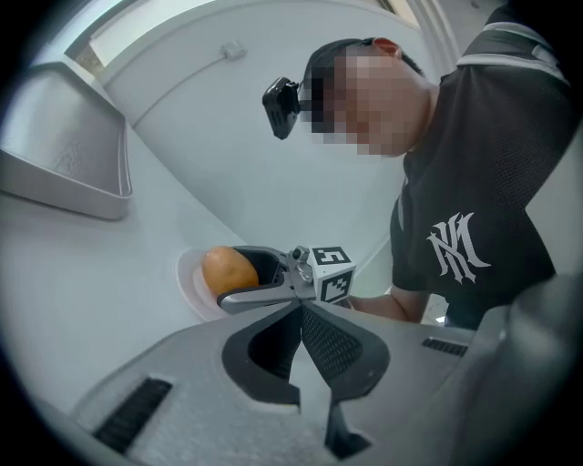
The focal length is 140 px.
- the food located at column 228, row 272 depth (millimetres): 160
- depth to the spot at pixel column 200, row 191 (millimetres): 504
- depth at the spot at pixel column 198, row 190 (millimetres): 497
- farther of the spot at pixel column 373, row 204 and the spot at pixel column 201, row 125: spot at pixel column 373, row 204
